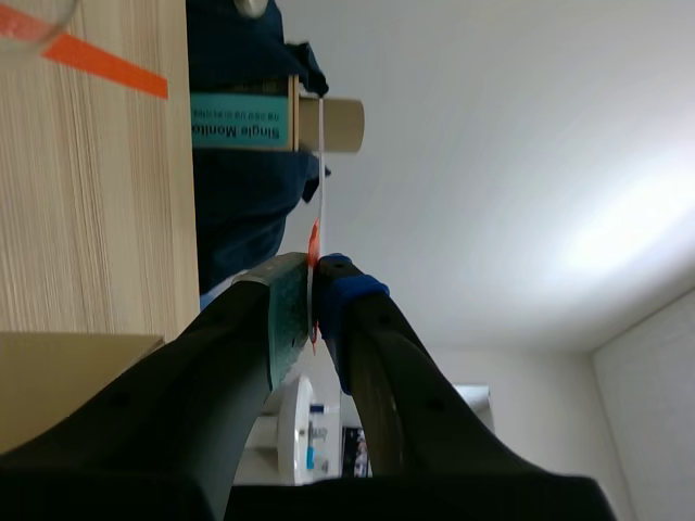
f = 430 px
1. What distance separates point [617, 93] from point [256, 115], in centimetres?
Looks like 93.2 cm.
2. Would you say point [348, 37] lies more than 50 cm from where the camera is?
Yes
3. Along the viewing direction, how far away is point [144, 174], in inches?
Depth: 14.6 in.
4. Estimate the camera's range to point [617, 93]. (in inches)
40.4 in from the camera.
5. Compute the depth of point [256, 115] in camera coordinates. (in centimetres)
About 54.7 cm.
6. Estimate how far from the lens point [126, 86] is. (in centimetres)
Somewhere near 33.6 cm.
